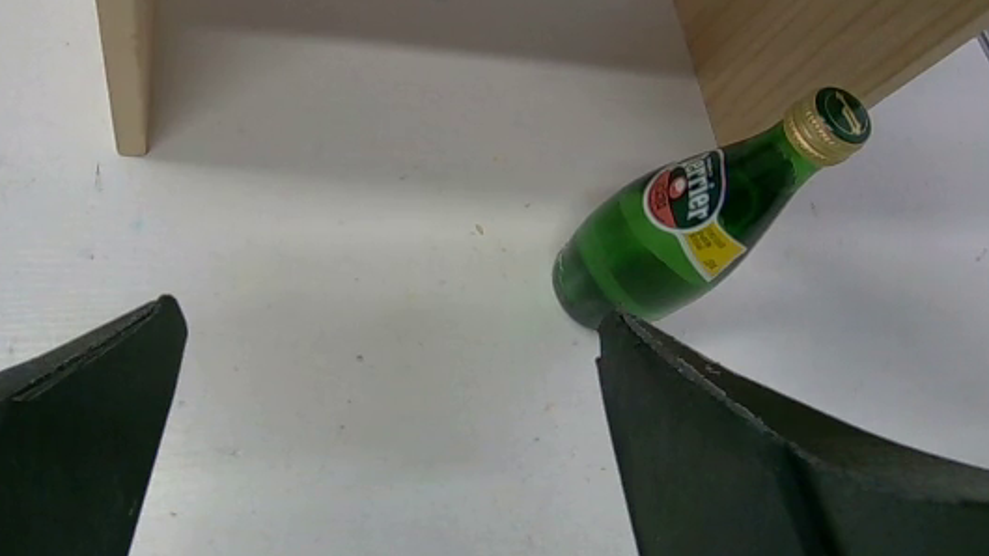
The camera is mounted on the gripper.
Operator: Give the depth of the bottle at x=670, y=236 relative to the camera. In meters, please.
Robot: 0.327m
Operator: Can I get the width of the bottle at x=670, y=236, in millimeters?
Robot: 50mm
